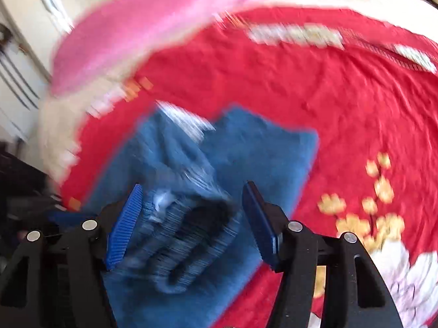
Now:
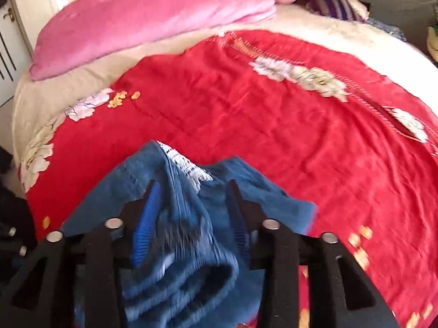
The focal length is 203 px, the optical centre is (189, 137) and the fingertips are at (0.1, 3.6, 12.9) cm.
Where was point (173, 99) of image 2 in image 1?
[180, 79]
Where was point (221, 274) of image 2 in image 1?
[224, 211]
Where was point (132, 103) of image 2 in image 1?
[145, 92]
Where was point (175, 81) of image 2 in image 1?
[180, 65]
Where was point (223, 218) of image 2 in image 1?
[225, 157]
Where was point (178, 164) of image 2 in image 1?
[182, 121]
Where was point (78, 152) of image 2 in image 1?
[104, 142]
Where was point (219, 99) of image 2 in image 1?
[219, 69]
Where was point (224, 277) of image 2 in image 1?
[228, 215]
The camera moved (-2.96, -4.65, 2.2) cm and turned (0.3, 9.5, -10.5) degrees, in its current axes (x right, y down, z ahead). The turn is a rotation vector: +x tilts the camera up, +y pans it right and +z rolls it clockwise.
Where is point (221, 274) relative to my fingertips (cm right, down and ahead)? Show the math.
Same point in image 1: (224, 211)
Lens distortion: too large to triangulate
Estimated depth ≈ 11.7 cm
Right of the camera ≈ 2.2 cm
Down from the camera ≈ 9.6 cm
Offset = (right, down, depth) - fingertips = (2.2, 9.6, 11.7) - (0.1, 3.6, 12.9) = (2.1, 6.0, -1.2) cm
Between the fingers? no
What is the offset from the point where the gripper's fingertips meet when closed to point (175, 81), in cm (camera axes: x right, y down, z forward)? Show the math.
Same point in image 1: (180, 65)
Lens distortion: too large to triangulate
Estimated depth ≈ 35.0 cm
Right of the camera ≈ -2.6 cm
Down from the camera ≈ -9.8 cm
Offset = (right, down, depth) - fingertips = (-2.6, -9.8, 35.0) - (0.1, 3.6, 12.9) = (-2.7, -13.4, 22.1) cm
Between the fingers? no
